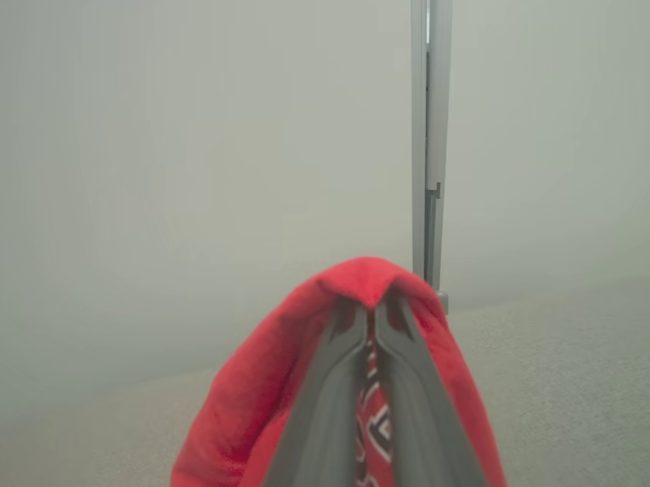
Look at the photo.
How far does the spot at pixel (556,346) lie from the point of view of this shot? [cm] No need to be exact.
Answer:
42
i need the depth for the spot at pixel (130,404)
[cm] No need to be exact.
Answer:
44
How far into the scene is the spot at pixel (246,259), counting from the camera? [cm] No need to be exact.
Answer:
68
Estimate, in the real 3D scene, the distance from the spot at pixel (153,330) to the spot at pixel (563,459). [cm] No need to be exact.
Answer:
65
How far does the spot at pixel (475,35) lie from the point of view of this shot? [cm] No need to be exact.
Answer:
61
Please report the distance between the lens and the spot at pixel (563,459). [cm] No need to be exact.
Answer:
29
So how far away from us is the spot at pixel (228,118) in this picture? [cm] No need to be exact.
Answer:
59
